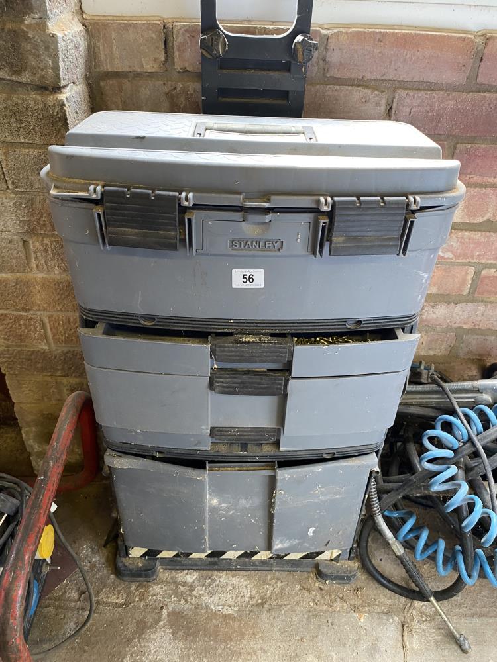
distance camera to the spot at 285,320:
87.6 centimeters.
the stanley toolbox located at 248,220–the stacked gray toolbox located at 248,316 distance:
13.8 centimeters.
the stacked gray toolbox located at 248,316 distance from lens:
86.6 centimeters.
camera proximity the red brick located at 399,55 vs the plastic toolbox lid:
The plastic toolbox lid.
